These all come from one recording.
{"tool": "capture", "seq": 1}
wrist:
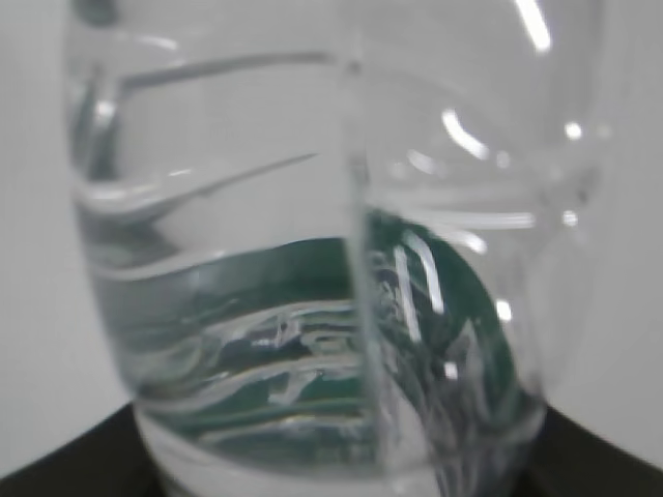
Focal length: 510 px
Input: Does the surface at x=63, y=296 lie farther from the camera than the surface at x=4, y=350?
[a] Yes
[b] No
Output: a
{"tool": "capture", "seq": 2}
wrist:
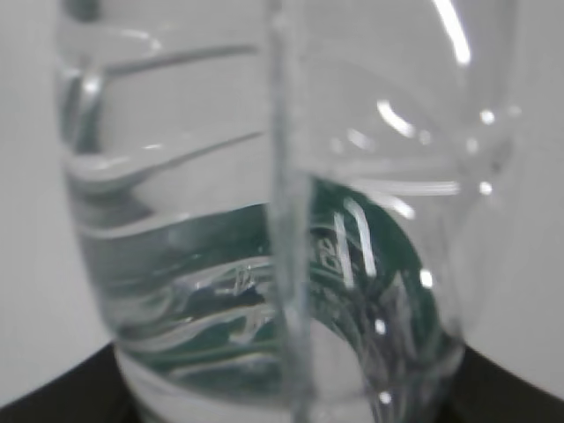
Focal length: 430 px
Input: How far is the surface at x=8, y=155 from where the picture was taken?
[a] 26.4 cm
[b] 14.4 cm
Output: a
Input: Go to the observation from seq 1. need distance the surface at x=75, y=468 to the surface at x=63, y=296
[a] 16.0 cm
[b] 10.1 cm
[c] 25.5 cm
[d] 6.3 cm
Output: c
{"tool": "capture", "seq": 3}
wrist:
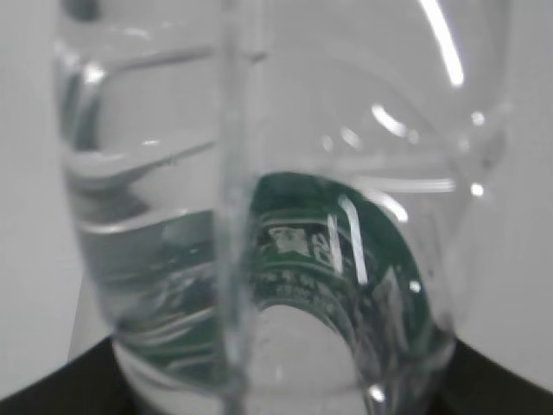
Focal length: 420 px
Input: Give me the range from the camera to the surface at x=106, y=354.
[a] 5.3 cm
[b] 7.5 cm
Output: b
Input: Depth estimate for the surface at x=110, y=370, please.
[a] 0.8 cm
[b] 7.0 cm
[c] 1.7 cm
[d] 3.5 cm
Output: b
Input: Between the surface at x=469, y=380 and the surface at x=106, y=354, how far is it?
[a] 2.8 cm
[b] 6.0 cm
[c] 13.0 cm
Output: b
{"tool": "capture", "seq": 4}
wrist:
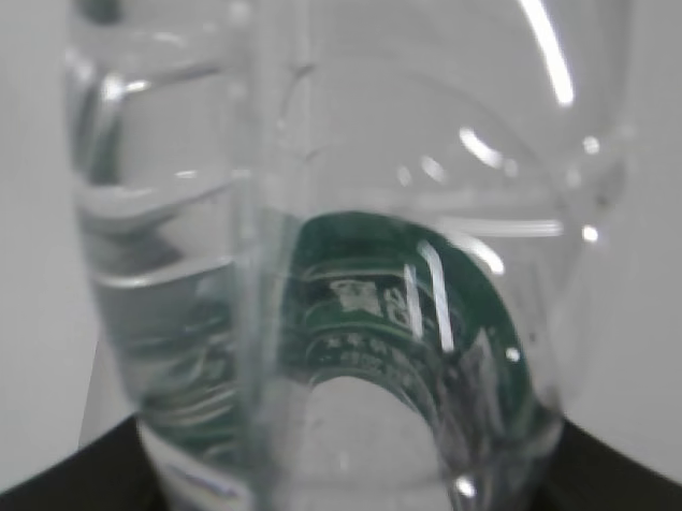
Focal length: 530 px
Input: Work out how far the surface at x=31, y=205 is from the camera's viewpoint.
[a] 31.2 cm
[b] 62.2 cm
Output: a
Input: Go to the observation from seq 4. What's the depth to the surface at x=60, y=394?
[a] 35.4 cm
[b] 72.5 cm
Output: a
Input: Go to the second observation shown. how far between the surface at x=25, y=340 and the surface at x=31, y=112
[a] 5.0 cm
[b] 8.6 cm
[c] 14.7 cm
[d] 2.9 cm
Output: c
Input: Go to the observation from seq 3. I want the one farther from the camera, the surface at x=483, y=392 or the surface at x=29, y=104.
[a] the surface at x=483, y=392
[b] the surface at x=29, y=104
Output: b
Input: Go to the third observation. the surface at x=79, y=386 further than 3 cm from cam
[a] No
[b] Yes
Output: b
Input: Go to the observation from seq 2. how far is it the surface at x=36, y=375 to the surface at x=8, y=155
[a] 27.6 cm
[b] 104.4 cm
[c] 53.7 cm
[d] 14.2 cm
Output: d
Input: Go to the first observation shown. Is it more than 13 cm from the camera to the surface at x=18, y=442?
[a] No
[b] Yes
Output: b
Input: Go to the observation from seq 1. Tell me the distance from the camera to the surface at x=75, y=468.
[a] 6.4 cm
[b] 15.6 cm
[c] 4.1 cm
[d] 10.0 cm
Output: a
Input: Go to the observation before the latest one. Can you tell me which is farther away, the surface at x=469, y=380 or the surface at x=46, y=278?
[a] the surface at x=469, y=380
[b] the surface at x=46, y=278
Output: b
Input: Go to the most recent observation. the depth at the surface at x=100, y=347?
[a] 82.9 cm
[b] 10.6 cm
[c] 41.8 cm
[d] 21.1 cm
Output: c
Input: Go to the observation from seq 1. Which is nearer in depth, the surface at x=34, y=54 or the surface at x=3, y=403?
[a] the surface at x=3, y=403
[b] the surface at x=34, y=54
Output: a
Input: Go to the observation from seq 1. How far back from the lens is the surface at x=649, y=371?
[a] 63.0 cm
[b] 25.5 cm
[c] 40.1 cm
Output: b
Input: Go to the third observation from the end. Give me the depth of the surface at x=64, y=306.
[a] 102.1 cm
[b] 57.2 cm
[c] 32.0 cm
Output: c
